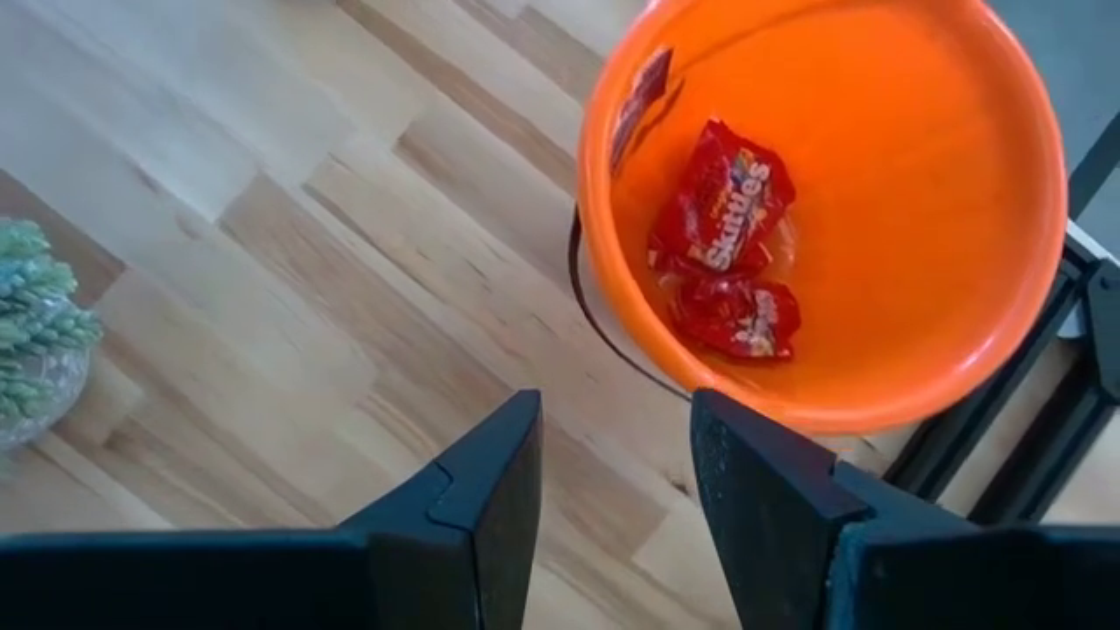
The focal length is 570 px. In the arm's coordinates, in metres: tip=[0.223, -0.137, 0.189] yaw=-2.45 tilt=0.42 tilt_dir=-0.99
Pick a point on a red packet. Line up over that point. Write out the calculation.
Red packet: pixel (725, 209)
Going straight down, the gripper lands at: (574, 372)
Gap right in the picture ≈ 0.077 m
Gap up in the picture ≈ 0.085 m
Picture right, in the arm's axes = (cos(yaw), sin(yaw)) = (cos(-2.45), sin(-2.45)) = (-0.770, -0.638)
Picture up, in the arm's axes = (-sin(yaw), cos(yaw)) = (0.638, -0.770)
Move = gap right × picture right + gap up × picture up = 0.077 × (-0.770, -0.638) + 0.085 × (0.638, -0.770) = (-0.005, -0.115) m
Target = tip + move = (0.223, -0.137) + (-0.005, -0.115) = (0.218, -0.252) m
Length of the move = √((-0.005)² + (-0.115)²) = 0.115 m
Lined up to begin with (within 0.02 m)? 0.115 ≥ 0.02, so no
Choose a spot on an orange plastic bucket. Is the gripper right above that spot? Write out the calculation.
Orange plastic bucket: pixel (884, 88)
Going straight down, the gripper lands at: (574, 372)
Gap right in the picture ≈ 0.121 m
Gap up in the picture ≈ 0.118 m
Picture right, in the arm's axes = (cos(yaw), sin(yaw)) = (cos(-2.45), sin(-2.45)) = (-0.770, -0.638)
Picture up, in the arm's axes = (-sin(yaw), cos(yaw)) = (0.638, -0.770)
Move = gap right × picture right + gap up × picture up = 0.121 × (-0.770, -0.638) + 0.118 × (0.638, -0.770) = (-0.018, -0.168) m
Target = tip + move = (0.223, -0.137) + (-0.018, -0.168) = (0.205, -0.305) m
Length of the move = √((-0.018)² + (-0.168)²) = 0.169 m
Lined up (within 0.02 m)? 0.169 ≥ 0.02, so no
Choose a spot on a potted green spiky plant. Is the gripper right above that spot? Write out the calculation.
Potted green spiky plant: pixel (48, 329)
Going straight down, the gripper lands at: (574, 372)
Gap right in the picture ≈ -0.217 m
Gap up in the picture ≈ 0.020 m
Picture right, in the arm's axes = (cos(yaw), sin(yaw)) = (cos(-2.45), sin(-2.45)) = (-0.770, -0.638)
Picture up, in the arm's axes = (-sin(yaw), cos(yaw)) = (0.638, -0.770)
Move = gap right × picture right + gap up × picture up = -0.217 × (-0.770, -0.638) + 0.020 × (0.638, -0.770) = (0.180, 0.123) m
Target = tip + move = (0.223, -0.137) + (0.180, 0.123) = (0.403, -0.014) m
Length of the move = √(0.180² + 0.123²) = 0.218 m
Lined up (within 0.02 m)? 0.218 ≥ 0.02, so no
